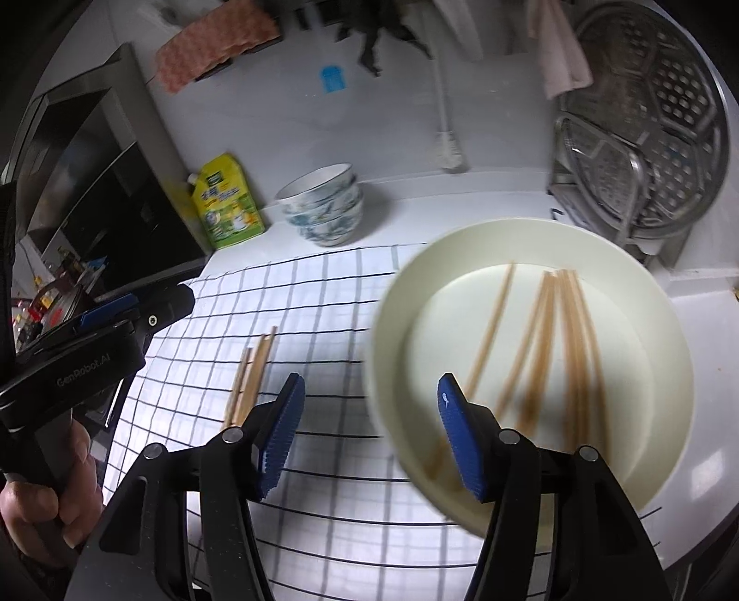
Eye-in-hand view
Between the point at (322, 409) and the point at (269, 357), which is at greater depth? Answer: The point at (269, 357)
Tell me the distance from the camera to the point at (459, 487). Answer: Around 17.2 cm
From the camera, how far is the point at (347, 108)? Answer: Around 35.5 cm
